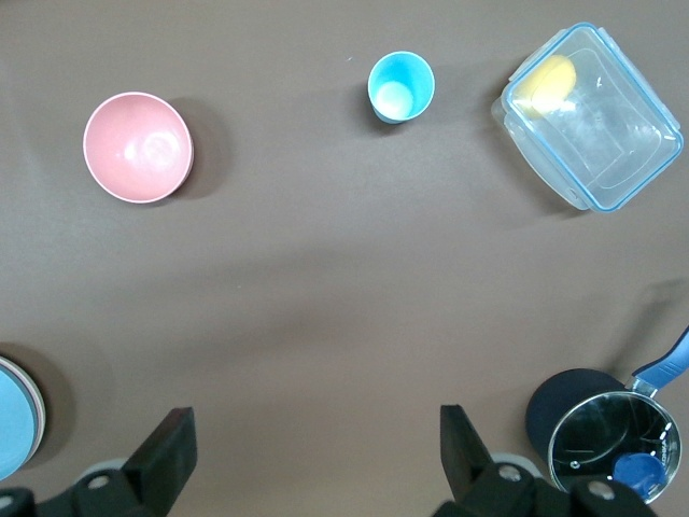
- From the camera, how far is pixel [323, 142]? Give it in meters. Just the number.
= 0.565
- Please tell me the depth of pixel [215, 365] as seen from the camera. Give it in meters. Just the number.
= 0.611
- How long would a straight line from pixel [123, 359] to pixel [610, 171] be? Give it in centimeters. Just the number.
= 72.3
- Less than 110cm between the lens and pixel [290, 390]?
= Yes
